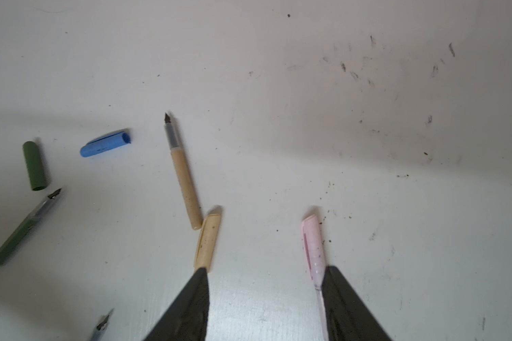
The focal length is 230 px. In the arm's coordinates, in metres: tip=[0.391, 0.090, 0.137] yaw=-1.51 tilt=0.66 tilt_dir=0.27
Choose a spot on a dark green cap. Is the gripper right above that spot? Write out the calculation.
Dark green cap: pixel (32, 151)
Going straight down, the gripper lands at: (284, 230)
Offset right in the image ≈ -0.307 m
Offset up in the image ≈ 0.081 m
Image right, in the arm's axes = (cos(yaw), sin(yaw)) = (cos(-1.51), sin(-1.51)) = (0.061, -0.998)
Image up, in the arm's axes = (-sin(yaw), cos(yaw)) = (0.998, 0.061)
Move = offset right × image right + offset up × image up = -0.307 × (0.061, -0.998) + 0.081 × (0.998, 0.061) = (0.062, 0.311) m
Goal = tip + move = (0.391, 0.090) + (0.062, 0.311) = (0.453, 0.401) m
Distance to move = √(0.062² + 0.311²) = 0.317 m
Lined up (within 0.02 m)? 0.317 ≥ 0.02, so no
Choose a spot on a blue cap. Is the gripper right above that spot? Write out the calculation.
Blue cap: pixel (116, 139)
Going straight down, the gripper lands at: (284, 230)
Offset right in the image ≈ -0.186 m
Offset up in the image ≈ 0.088 m
Image right, in the arm's axes = (cos(yaw), sin(yaw)) = (cos(-1.51), sin(-1.51)) = (0.061, -0.998)
Image up, in the arm's axes = (-sin(yaw), cos(yaw)) = (0.998, 0.061)
Move = offset right × image right + offset up × image up = -0.186 × (0.061, -0.998) + 0.088 × (0.998, 0.061) = (0.076, 0.191) m
Goal = tip + move = (0.391, 0.090) + (0.076, 0.191) = (0.467, 0.281) m
Distance to move = √(0.076² + 0.191²) = 0.206 m
Lined up (within 0.02 m)? 0.206 ≥ 0.02, so no
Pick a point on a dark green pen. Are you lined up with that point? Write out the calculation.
Dark green pen: pixel (34, 217)
Going straight down, the gripper lands at: (284, 230)
Offset right in the image ≈ -0.289 m
Offset up in the image ≈ 0.007 m
Image right, in the arm's axes = (cos(yaw), sin(yaw)) = (cos(-1.51), sin(-1.51)) = (0.061, -0.998)
Image up, in the arm's axes = (-sin(yaw), cos(yaw)) = (0.998, 0.061)
Move = offset right × image right + offset up × image up = -0.289 × (0.061, -0.998) + 0.007 × (0.998, 0.061) = (-0.011, 0.289) m
Goal = tip + move = (0.391, 0.090) + (-0.011, 0.289) = (0.380, 0.379) m
Distance to move = √((-0.011)² + 0.289²) = 0.289 m
Lined up (within 0.02 m)? 0.289 ≥ 0.02, so no
